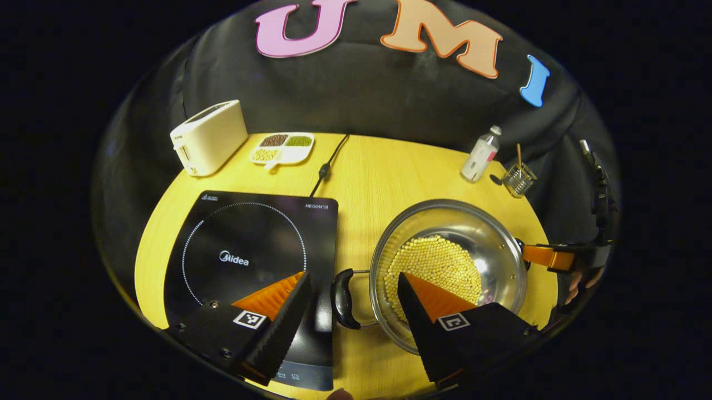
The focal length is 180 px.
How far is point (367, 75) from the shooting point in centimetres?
32.9

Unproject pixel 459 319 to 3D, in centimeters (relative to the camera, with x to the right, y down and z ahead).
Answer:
(5.6, 7.2, 6.4)

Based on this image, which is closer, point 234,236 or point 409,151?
point 234,236

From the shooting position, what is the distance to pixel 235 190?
0.309m

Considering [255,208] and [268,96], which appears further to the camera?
[268,96]

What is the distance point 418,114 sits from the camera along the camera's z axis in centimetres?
42.0

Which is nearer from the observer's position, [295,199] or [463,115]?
[295,199]

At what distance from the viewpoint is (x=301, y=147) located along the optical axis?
0.403 metres

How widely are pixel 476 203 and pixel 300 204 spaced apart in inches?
15.33

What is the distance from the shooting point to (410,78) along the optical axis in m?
0.324

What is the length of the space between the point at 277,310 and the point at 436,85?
0.559 meters

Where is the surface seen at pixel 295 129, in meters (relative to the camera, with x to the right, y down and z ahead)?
(-0.183, -0.256, 0.473)

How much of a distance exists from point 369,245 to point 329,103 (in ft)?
1.360

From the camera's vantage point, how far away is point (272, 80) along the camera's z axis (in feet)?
1.068

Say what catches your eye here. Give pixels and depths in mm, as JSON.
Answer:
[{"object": "yellow table", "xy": [384, 166], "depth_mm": 405}, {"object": "induction cooktop", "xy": [244, 250], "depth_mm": 187}]

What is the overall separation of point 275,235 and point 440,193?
0.341 m

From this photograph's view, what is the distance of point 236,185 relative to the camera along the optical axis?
318 mm

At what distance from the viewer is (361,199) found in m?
0.331
